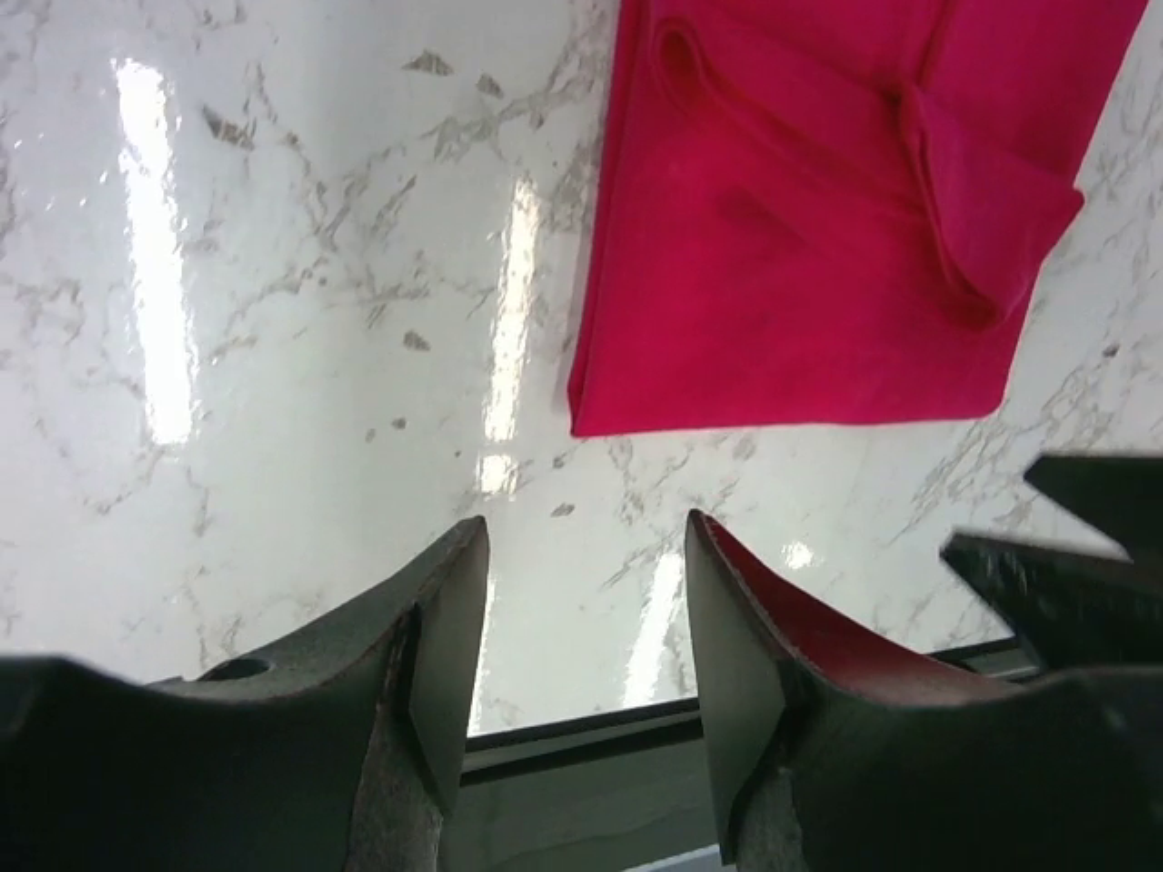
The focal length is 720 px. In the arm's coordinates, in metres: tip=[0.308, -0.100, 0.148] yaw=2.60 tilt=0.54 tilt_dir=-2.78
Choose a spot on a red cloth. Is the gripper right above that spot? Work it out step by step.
Red cloth: pixel (838, 195)
Spot straight below the gripper: (456, 335)
Gap right in the image ≈ 0.148 m
Gap up in the image ≈ 0.046 m
Image right, in the arm's axes = (cos(yaw), sin(yaw)) = (cos(2.60), sin(2.60)) = (-0.857, 0.516)
Image up, in the arm's axes = (-sin(yaw), cos(yaw)) = (-0.516, -0.857)
Move = gap right × image right + gap up × image up = 0.148 × (-0.857, 0.516) + 0.046 × (-0.516, -0.857) = (-0.151, 0.037) m
New position = tip + move = (0.308, -0.100) + (-0.151, 0.037) = (0.157, -0.063) m
Length of the move = √((-0.151)² + 0.037²) = 0.155 m
Lined up (within 0.02 m)? 0.155 ≥ 0.02, so no
